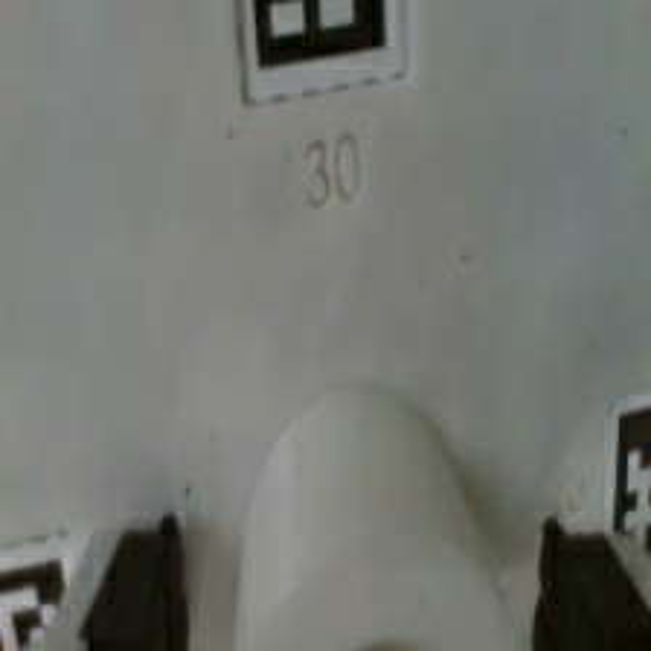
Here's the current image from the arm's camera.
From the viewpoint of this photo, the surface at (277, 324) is 0.078 meters away.
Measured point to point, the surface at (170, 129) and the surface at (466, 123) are 0.047 meters apart.
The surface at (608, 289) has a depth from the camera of 0.083 meters.
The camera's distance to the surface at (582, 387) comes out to 0.086 meters.
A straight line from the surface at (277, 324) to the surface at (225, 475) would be 0.018 meters long.
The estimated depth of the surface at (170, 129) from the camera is 0.071 meters.
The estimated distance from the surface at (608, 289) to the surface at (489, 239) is 0.023 meters.
